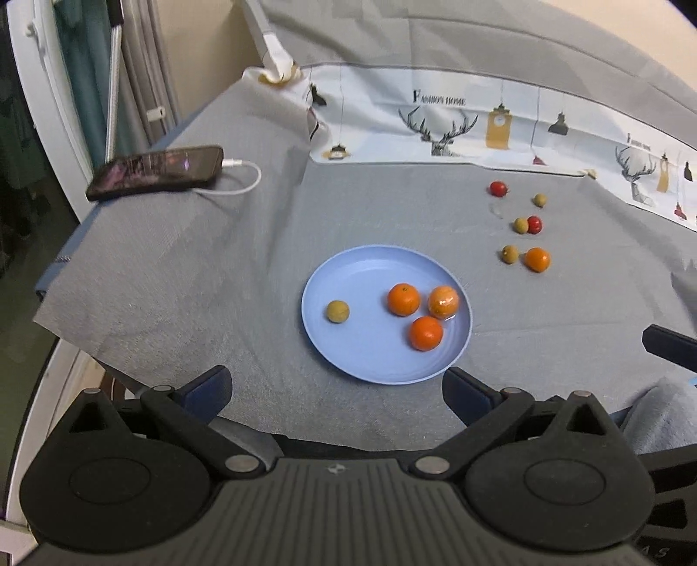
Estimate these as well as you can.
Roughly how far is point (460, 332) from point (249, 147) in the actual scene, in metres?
0.356 m
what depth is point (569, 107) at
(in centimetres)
54.1 cm
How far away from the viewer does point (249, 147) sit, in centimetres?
39.5 cm
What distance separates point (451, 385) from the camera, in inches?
5.1 in
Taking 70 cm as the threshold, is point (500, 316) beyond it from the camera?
No
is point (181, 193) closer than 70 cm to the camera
Yes
